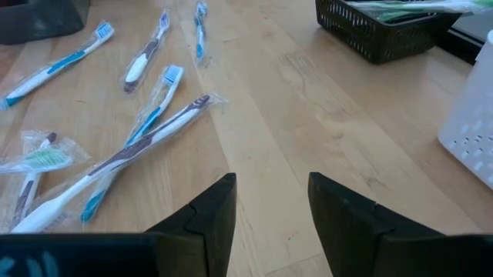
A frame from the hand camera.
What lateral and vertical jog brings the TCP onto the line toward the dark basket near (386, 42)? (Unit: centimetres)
right 13.4 centimetres; up 6.0 centimetres
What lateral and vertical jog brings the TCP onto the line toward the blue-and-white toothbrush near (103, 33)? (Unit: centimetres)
left 22.7 centimetres; up 7.5 centimetres
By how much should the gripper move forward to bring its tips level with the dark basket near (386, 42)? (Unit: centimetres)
18.3 centimetres
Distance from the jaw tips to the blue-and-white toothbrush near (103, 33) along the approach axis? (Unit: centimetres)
30.3 centimetres
